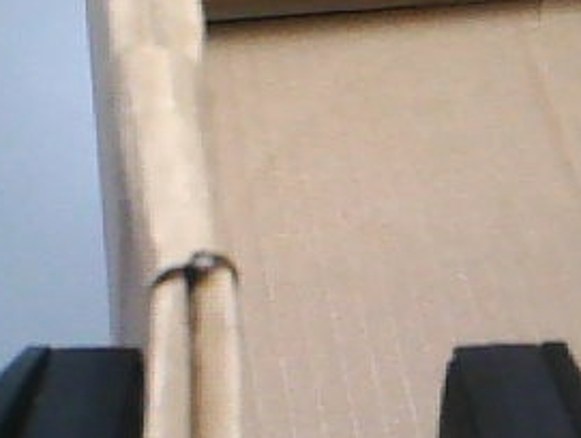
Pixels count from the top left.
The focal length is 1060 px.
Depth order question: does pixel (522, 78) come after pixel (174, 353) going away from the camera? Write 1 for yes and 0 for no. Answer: 1
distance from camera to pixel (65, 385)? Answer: around 3.9 in
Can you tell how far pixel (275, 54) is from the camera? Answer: around 13.8 in
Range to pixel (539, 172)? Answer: around 13.2 in
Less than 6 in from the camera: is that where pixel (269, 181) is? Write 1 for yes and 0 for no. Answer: 0
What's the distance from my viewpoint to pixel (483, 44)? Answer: around 14.0 in
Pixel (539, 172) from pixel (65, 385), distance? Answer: around 10.1 in
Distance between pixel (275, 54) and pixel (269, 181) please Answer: around 1.9 in
